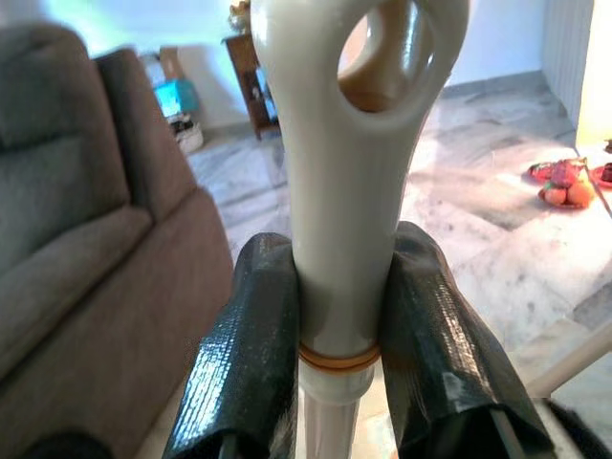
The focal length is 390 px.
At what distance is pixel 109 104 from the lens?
0.846 metres

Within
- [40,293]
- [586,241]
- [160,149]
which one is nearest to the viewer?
[40,293]

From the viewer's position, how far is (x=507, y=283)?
1091 millimetres

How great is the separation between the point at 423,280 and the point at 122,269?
84.5cm

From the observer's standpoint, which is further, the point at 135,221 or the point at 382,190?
the point at 135,221

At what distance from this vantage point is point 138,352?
828 millimetres

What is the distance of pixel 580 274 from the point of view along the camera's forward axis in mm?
1046

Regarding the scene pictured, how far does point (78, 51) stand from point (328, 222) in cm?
95.0

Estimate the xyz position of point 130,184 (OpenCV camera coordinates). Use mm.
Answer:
(-403, -99, 877)

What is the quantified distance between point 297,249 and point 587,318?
1096 mm

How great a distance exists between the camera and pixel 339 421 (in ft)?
0.397

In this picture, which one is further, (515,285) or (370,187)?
(515,285)

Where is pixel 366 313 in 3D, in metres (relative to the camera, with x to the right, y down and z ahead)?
(0.012, 0.018, 0.083)

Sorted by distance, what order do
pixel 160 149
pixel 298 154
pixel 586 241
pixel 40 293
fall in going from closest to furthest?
1. pixel 298 154
2. pixel 40 293
3. pixel 160 149
4. pixel 586 241

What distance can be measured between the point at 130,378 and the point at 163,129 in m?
0.560

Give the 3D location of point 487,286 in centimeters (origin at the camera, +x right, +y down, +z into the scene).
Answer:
(49.9, 16.4, 110.1)

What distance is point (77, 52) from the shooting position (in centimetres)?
80.1

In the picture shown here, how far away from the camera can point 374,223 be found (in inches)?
2.84

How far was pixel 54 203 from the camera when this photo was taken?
31.90 inches

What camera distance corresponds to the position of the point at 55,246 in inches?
30.51

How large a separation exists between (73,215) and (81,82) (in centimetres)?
27.4

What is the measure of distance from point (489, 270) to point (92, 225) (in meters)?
1.046

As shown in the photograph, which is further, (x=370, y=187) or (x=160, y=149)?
(x=160, y=149)
